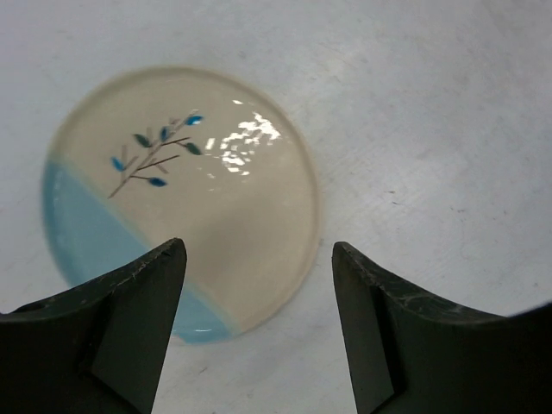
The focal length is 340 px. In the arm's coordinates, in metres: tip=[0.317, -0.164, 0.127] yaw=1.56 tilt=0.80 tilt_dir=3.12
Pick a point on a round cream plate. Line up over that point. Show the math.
Round cream plate: pixel (175, 151)
Going straight down, the gripper lands at: (261, 219)
Error right in the picture ≈ -0.066 m
Error up in the picture ≈ 0.052 m
Picture right, in the arm's axes = (cos(yaw), sin(yaw)) = (cos(1.56), sin(1.56)) = (0.011, 1.000)
Picture up, in the arm's axes = (-sin(yaw), cos(yaw)) = (-1.000, 0.011)
Move = error right * picture right + error up * picture up = -0.066 * (0.011, 1.000) + 0.052 * (-1.000, 0.011) = (-0.053, -0.065) m
Target = tip + move = (0.317, -0.164) + (-0.053, -0.065) = (0.264, -0.229) m
Length of the move = sqrt((-0.053)^2 + (-0.065)^2) = 0.084 m
Already lined up (within 0.02 m)? 0.084 >= 0.02, so no
